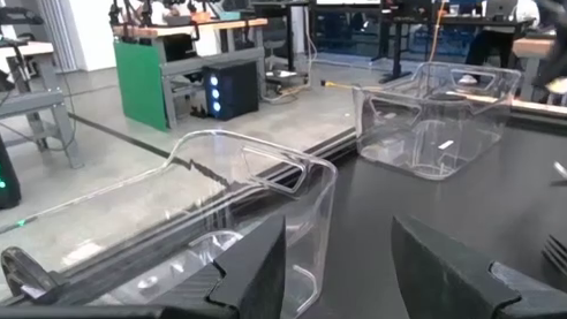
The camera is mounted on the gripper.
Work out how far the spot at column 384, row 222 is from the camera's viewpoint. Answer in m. Somewhere near 0.395 meters.
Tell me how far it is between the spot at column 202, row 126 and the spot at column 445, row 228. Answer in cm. Roughly 303.6 centimeters in a straight line.
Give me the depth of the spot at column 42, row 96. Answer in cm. Somewhere near 240.5 centimeters.
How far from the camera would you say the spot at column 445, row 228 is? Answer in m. The depth is 0.377 meters.
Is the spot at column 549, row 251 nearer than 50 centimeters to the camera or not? Yep
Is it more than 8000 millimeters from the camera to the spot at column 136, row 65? Nope
